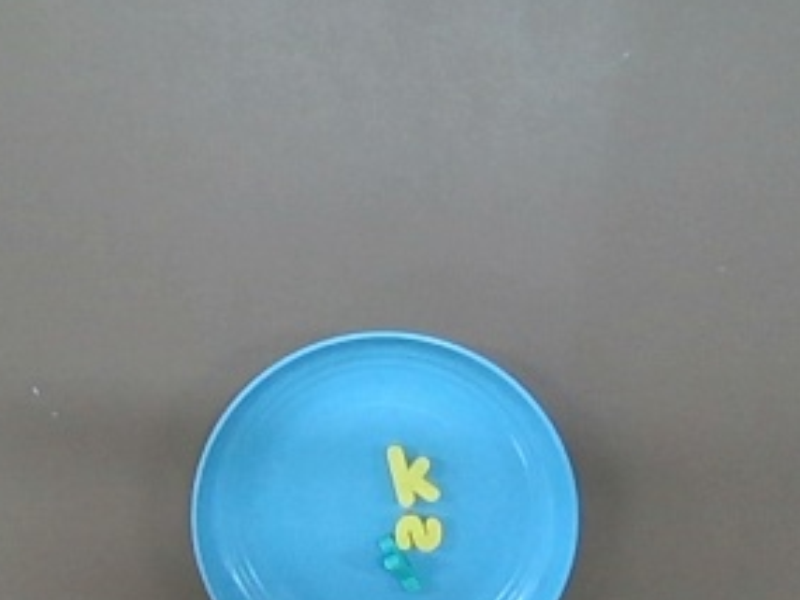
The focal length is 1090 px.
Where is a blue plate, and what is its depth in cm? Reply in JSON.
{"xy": [377, 595], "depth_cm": 58.4}
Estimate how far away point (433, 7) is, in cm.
52.8
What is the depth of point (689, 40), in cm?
52.5
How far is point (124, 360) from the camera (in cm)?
57.1
